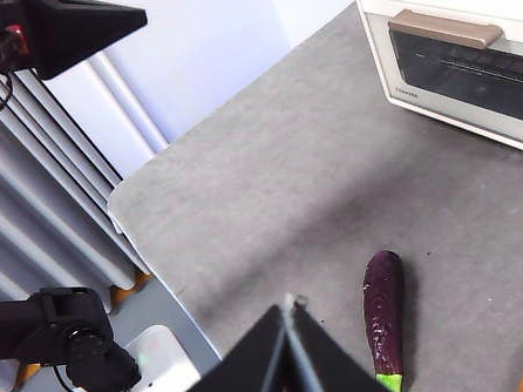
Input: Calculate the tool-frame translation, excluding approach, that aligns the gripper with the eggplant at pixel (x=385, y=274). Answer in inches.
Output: 4.1 inches right, 7.5 inches down
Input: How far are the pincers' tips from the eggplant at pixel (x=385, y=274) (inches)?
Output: 17.5 inches
